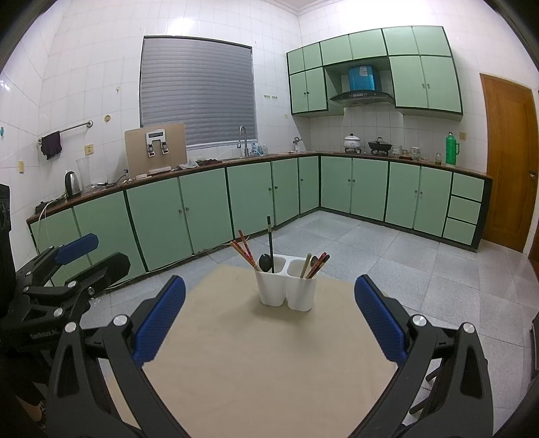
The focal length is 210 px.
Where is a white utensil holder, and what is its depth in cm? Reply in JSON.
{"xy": [281, 285], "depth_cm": 47.5}
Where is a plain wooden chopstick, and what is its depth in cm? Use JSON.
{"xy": [234, 245], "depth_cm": 43.4}
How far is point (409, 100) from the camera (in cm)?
149.5
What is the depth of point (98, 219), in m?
1.089
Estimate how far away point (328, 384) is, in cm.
28.9
